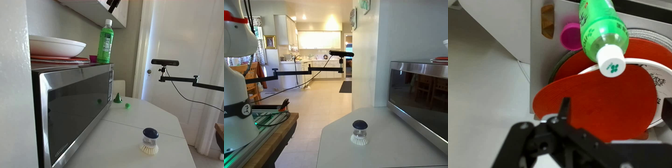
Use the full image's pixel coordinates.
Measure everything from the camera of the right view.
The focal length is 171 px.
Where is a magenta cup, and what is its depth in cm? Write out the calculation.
Position in the image: (570, 37)
Endpoints: (568, 23), (571, 50)
Apparent size = √((571 − 568)² + (50 − 23)²) = 27 px
Real size ≈ 5.7 cm
Depth = focal length × real size ÷ apparent size = 171 × 5.7 ÷ 27 = 36.1 cm
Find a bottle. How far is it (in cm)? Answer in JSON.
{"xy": [602, 27], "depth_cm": 21.1}
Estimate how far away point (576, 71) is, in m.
0.45
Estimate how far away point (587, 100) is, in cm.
44.2
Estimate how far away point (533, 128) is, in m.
0.11
